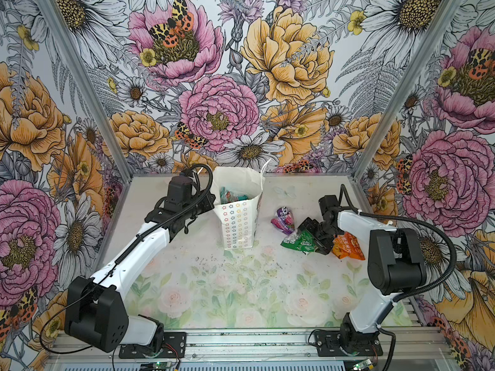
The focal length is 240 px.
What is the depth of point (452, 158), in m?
0.739
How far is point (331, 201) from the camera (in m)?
0.820
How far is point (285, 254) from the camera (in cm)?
96.6
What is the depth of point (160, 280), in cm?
89.5
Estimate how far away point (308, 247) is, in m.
0.928
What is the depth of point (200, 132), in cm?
108.4
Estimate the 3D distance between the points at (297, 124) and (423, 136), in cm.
45.3
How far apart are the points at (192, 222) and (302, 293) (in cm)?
47.9
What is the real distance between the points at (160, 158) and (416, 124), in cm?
108.6
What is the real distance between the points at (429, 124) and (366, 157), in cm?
35.1
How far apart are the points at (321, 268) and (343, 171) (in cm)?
59.3
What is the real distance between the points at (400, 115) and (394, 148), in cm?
13.0
